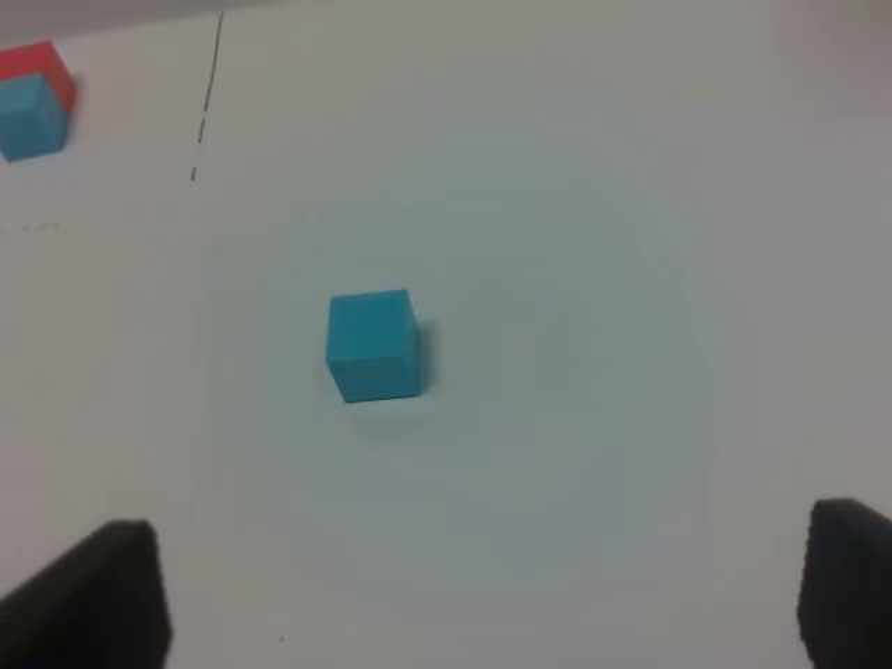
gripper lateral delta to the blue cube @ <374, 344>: left: 3.7 centimetres
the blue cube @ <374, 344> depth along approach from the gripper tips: 27.4 centimetres
